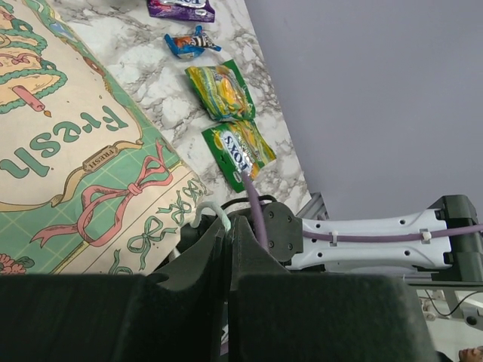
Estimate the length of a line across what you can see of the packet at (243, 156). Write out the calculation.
Actual size ~ 12.4 cm
Edge pixels: (224, 123), (256, 176)
Apparent size = sqrt((256 - 224)**2 + (176 - 123)**2) = 62 px
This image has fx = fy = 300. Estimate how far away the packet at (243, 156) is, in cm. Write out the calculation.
Depth = focal length * actual size / apparent size = 300 * 12.4 / 62 = 60.0 cm
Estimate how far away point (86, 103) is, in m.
0.207
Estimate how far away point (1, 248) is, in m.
0.160
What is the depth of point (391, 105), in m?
0.713
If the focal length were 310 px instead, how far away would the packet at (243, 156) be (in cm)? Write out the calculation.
Depth = focal length * actual size / apparent size = 310 * 12.4 / 62 = 62.0 cm
